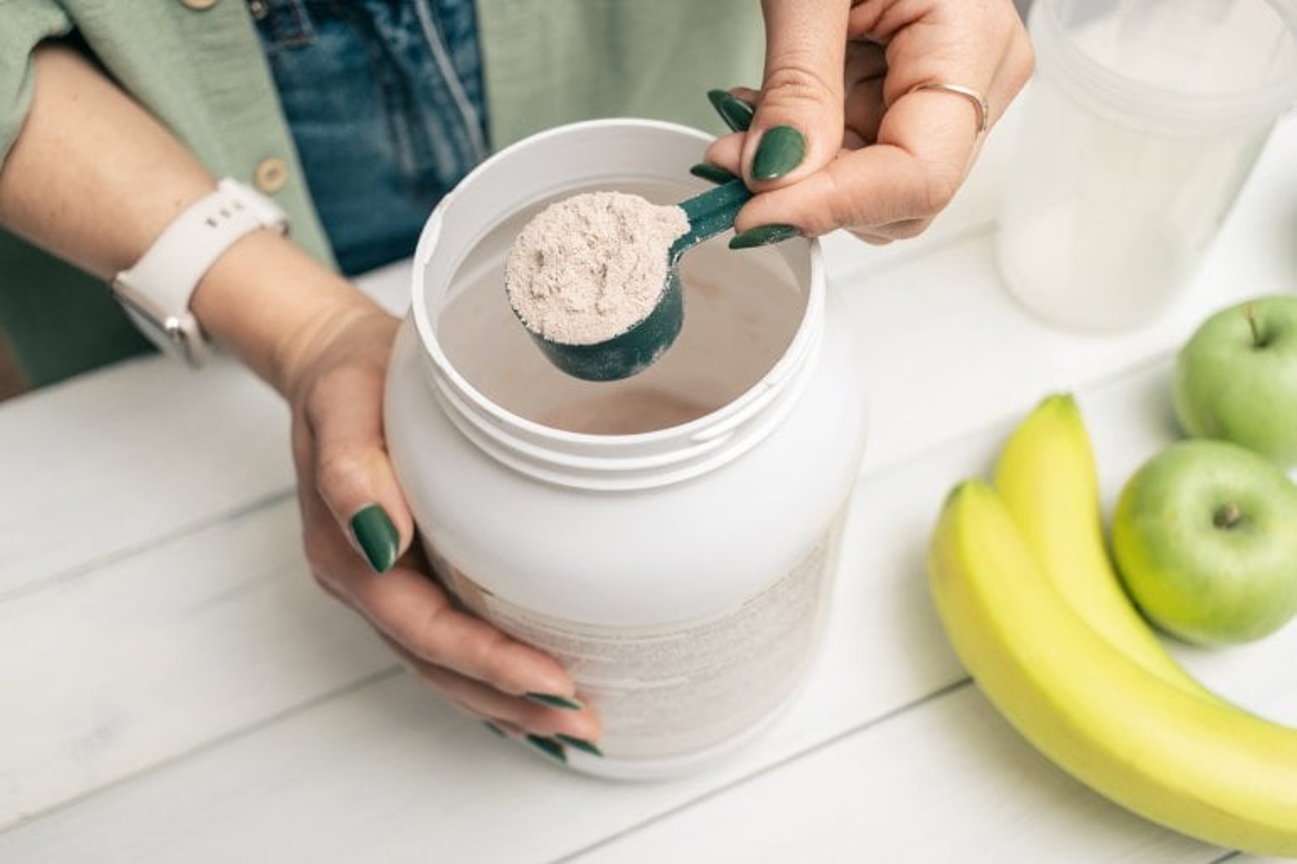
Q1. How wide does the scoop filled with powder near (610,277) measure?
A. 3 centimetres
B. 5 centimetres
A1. B.

